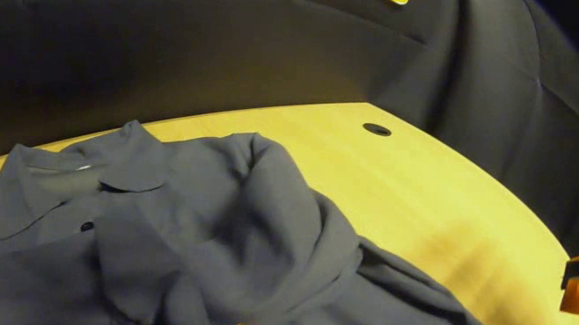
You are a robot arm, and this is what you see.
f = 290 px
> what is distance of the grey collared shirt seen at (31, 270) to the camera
5 in
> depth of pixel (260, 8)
13 in
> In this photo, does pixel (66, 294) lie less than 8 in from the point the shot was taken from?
yes
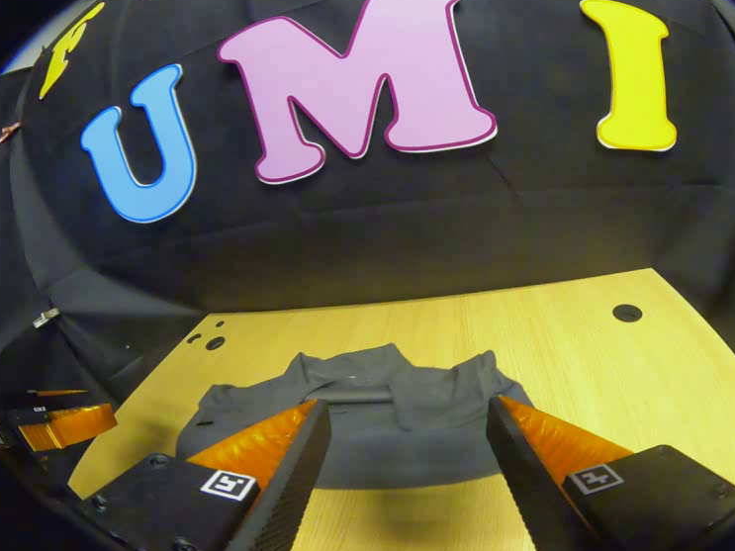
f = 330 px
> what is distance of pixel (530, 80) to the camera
11 in
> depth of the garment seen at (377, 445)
13 in
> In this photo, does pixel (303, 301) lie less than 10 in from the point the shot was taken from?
no
